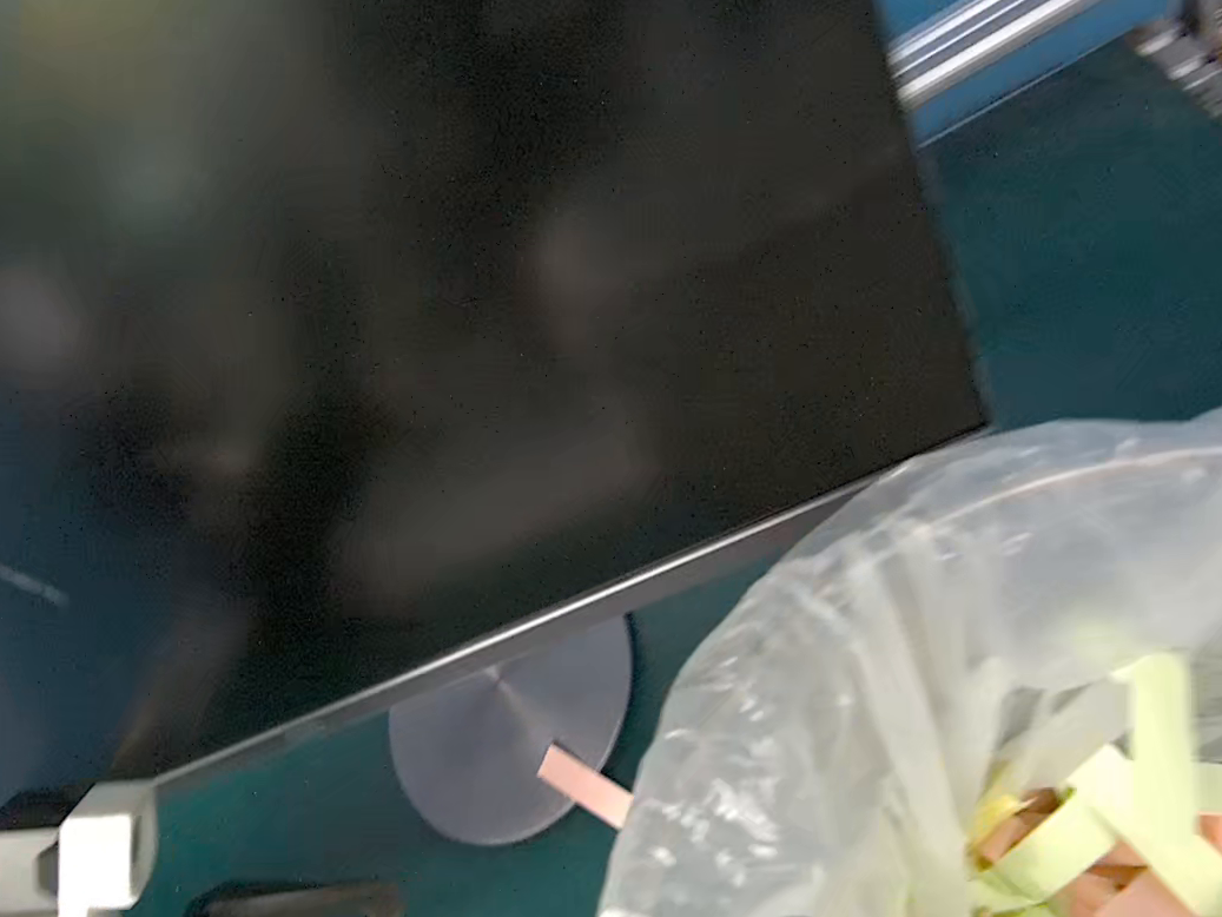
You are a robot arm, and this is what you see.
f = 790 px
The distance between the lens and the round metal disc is 0.549 m.
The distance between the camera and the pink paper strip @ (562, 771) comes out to 0.504 m.
